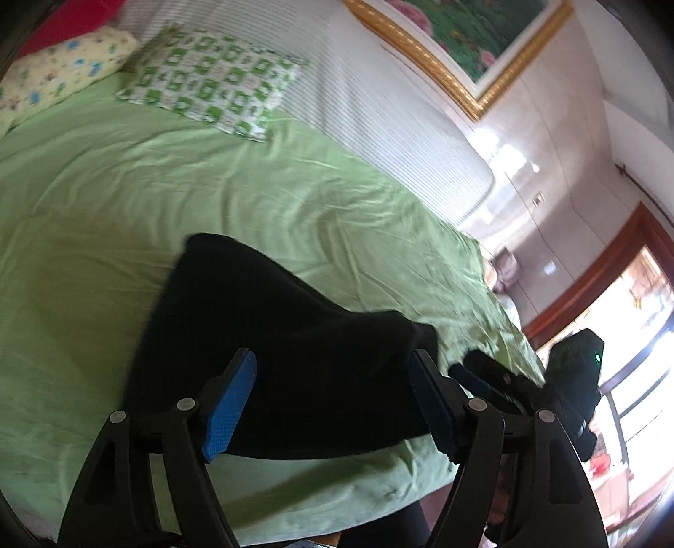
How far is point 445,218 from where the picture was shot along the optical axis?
882 mm

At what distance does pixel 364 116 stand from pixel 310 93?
0.509ft

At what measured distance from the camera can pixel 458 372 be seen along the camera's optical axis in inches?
9.26

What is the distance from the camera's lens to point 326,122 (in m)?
0.557

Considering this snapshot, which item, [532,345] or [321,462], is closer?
[321,462]

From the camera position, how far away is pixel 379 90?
0.524 m

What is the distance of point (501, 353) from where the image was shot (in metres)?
0.461

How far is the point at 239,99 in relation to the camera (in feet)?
1.279

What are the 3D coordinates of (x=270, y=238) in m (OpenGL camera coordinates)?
(-0.080, 0.055, -0.327)

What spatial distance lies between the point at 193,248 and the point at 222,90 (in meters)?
0.401

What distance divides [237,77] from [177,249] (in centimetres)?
39.5

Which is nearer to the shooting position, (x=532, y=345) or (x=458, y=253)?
(x=458, y=253)

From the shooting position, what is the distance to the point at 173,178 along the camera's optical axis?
0.276 metres

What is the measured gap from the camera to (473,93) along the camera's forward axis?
0.682m

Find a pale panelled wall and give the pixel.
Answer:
(560, 169)

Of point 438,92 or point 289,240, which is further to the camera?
point 438,92

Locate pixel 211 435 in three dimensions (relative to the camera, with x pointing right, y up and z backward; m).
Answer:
(-0.036, -0.046, -0.061)

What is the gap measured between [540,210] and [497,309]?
1.181m
